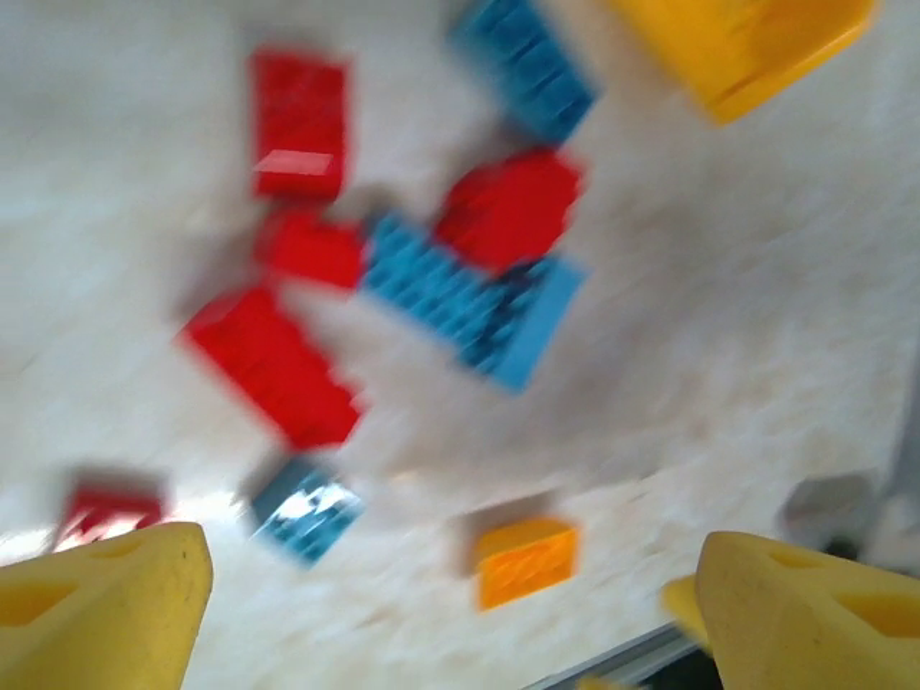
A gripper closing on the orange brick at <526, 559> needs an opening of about 3.8 centimeters.
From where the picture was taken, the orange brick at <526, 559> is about 29.2 centimeters away.
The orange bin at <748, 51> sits 26.0 centimeters from the camera.
